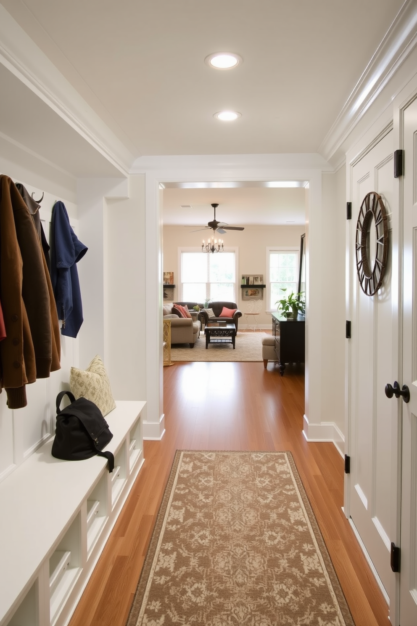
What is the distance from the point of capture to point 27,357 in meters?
1.69

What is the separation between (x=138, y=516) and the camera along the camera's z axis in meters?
2.40

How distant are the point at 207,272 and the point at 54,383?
8.23 meters

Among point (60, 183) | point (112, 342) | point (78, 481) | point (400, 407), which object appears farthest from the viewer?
point (112, 342)

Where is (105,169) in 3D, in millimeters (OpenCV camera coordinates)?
(-776, -1080, 3088)

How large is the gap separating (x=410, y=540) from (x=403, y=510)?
101mm

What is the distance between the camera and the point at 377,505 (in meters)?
1.91

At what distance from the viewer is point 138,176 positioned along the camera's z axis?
345cm

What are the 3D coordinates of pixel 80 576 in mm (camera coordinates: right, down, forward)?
(-555, 1137, 1769)

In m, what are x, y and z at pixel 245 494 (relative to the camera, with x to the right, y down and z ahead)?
(0.24, 1.17, 2.65)

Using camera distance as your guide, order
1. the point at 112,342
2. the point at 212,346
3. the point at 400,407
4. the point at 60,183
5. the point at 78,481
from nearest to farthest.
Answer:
the point at 400,407 < the point at 78,481 < the point at 60,183 < the point at 112,342 < the point at 212,346

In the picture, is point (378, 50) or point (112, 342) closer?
point (378, 50)

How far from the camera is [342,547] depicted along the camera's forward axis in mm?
2125

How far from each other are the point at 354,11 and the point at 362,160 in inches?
29.3

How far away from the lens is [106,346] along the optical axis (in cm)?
345

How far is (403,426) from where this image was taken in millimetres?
1554

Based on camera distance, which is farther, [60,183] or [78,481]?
[60,183]

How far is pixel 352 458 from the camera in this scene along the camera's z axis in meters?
2.34

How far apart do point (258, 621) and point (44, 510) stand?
3.19 feet

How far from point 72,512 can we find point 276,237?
9592 mm

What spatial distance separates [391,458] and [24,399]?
5.07 ft

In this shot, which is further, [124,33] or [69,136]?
[69,136]

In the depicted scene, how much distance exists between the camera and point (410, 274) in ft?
4.81
